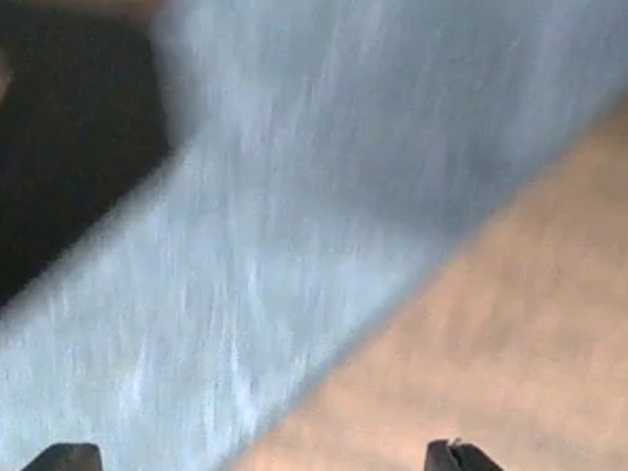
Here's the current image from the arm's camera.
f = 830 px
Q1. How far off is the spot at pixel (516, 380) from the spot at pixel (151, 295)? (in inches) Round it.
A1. 3 in

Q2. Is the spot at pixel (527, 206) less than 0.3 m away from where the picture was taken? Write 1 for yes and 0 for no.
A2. 1

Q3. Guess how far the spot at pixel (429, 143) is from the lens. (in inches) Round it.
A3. 6 in

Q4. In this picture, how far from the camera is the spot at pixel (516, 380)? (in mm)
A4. 157 mm

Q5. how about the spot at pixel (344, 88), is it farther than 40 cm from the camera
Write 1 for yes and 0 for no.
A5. 0

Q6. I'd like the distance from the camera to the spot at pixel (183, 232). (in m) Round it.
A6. 0.18 m

